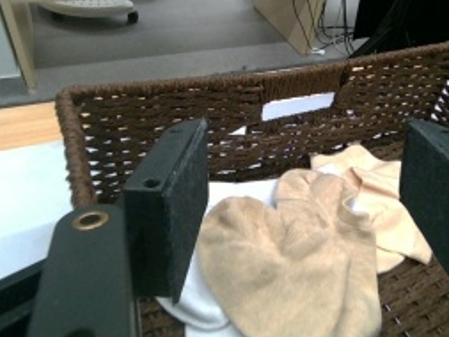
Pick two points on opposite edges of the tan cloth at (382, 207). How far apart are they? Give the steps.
Physical span ≈ 12.4 cm
Edges: (347, 150), (414, 258)
Span in the image = √((414 − 347)² + (258 − 150)²) = 127 px
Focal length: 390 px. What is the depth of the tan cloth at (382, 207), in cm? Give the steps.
Depth = focal length × physical span / span in the image = 390 × 12.4 / 127 = 38.1 cm
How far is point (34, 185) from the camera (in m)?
0.35
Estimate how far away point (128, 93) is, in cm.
27.2
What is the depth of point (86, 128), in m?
0.27
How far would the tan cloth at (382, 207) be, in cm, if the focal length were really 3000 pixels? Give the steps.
Depth = focal length × physical span / span in the image = 3000 × 12.4 / 127 = 292.9 cm
